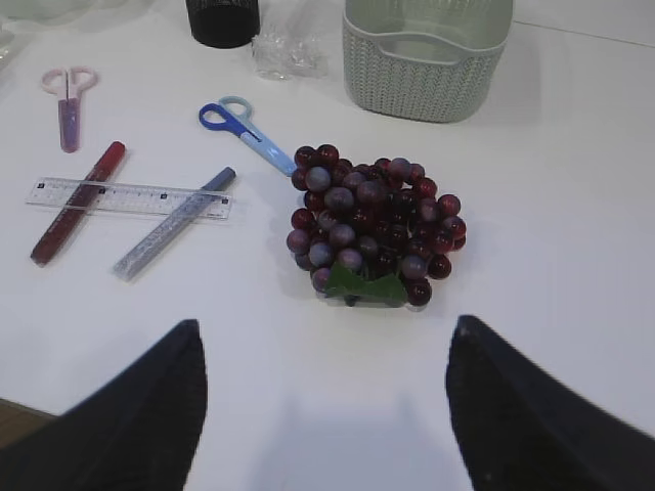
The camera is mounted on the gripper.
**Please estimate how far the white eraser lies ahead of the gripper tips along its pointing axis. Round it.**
This photo doesn't show any white eraser.

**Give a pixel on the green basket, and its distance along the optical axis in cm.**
<425, 51>, 45 centimetres

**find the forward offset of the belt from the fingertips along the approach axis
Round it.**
This photo doesn't show any belt.

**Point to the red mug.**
I don't see a red mug.

